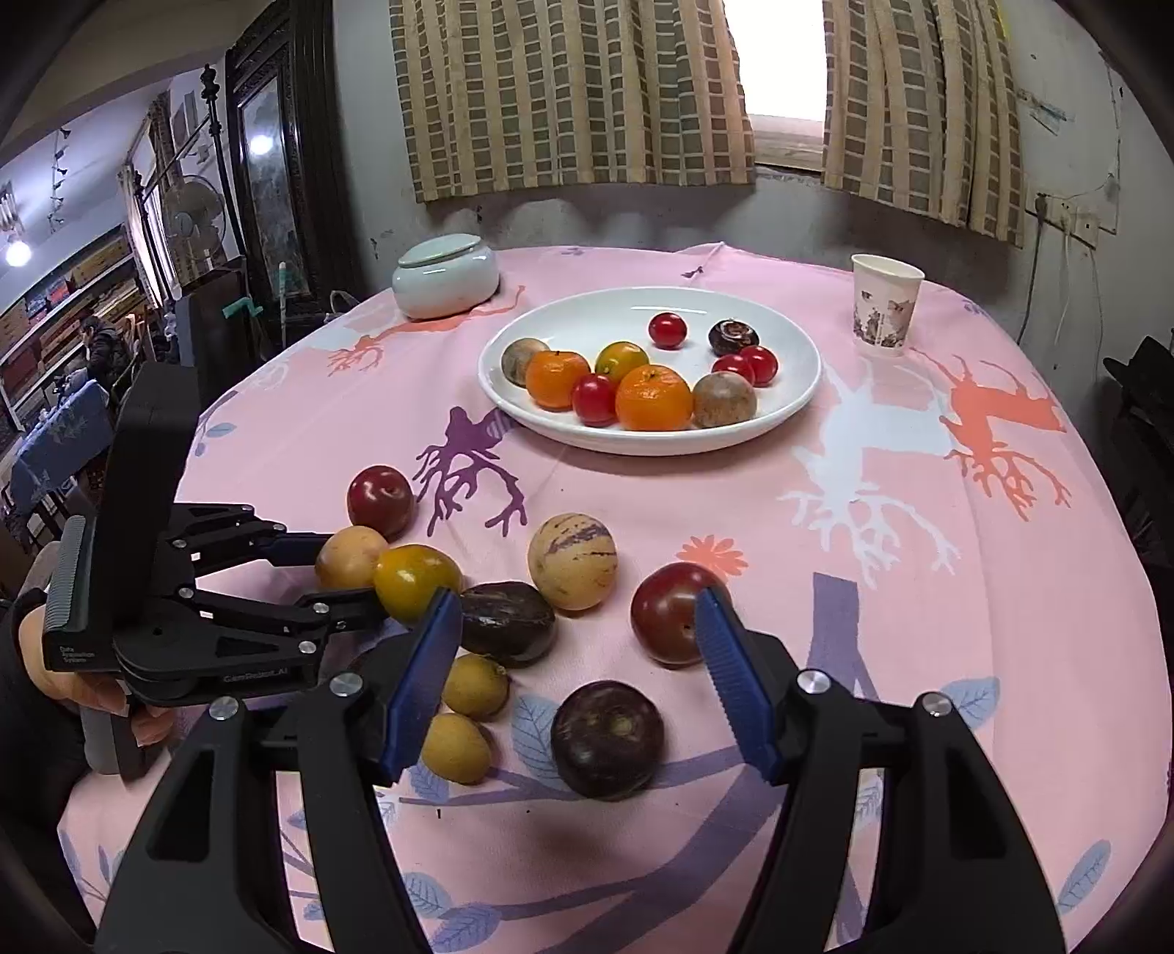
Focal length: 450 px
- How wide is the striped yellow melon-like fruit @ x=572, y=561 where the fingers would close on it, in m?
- 0.036m
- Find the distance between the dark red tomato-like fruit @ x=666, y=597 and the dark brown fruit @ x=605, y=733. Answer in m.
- 0.055m
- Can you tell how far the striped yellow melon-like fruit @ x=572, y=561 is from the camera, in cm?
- 17.6cm
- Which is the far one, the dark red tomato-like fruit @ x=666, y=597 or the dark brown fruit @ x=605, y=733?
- the dark red tomato-like fruit
